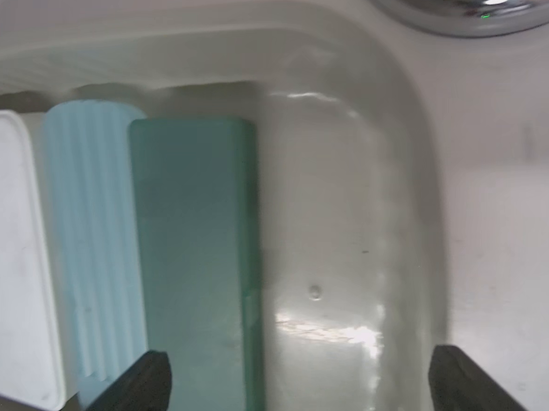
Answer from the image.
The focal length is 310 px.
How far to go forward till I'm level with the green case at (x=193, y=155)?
8.8 cm
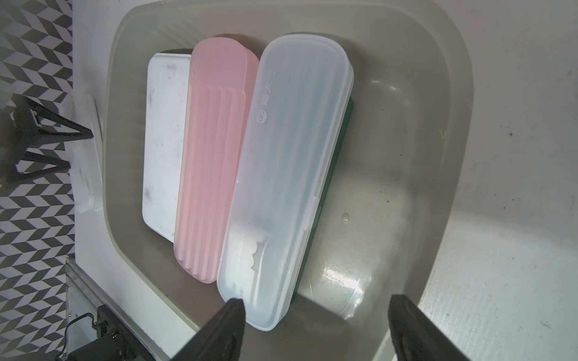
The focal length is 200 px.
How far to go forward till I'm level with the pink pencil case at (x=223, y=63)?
13.9 cm
